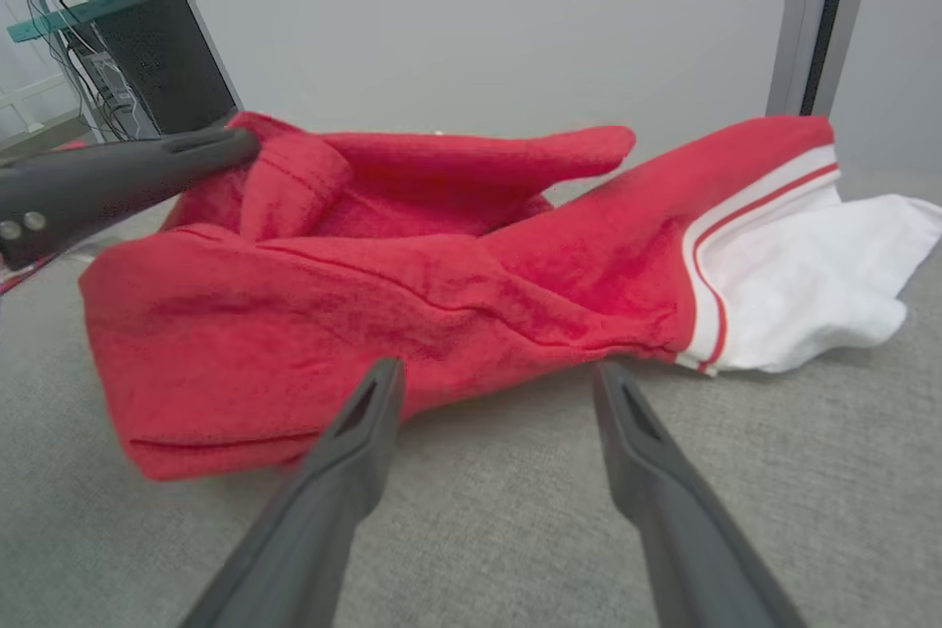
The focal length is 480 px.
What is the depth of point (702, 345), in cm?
15.5
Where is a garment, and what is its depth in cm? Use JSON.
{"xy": [389, 286], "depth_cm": 14.1}
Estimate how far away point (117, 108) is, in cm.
148.7
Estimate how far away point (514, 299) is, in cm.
15.4
